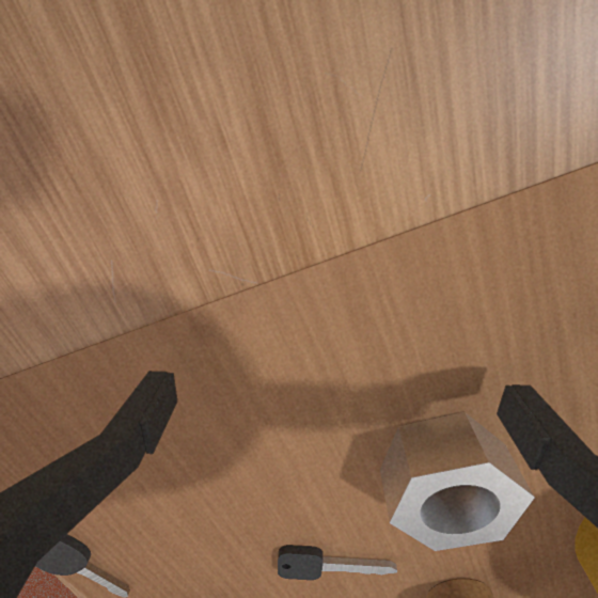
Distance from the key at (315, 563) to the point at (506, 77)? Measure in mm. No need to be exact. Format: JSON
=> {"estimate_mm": 185}
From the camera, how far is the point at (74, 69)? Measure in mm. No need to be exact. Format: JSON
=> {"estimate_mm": 86}
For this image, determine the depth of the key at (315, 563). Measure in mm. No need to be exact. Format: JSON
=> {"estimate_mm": 165}
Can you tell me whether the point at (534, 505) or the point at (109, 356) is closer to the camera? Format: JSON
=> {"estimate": "point at (109, 356)"}
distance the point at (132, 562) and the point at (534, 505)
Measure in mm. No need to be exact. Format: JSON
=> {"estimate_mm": 174}
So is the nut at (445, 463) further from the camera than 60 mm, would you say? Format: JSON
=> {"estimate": true}
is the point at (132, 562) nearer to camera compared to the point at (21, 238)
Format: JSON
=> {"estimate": false}
